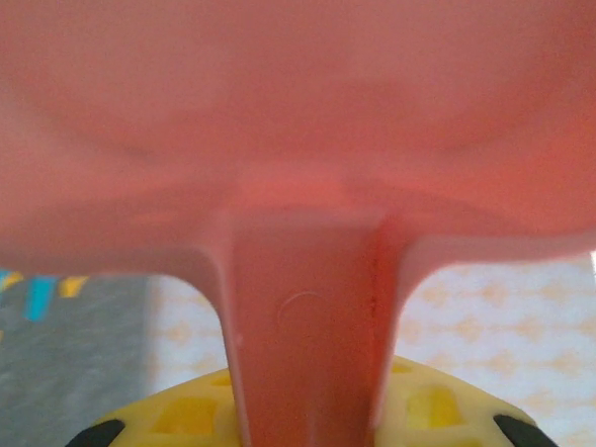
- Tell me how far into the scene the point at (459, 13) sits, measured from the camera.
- 7.3 centimeters.
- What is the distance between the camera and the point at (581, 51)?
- 7.1 centimeters.
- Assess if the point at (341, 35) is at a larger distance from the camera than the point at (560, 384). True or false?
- False.
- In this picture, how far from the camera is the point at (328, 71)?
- 7.5 centimeters.
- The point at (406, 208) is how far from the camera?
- 6.4 centimeters.
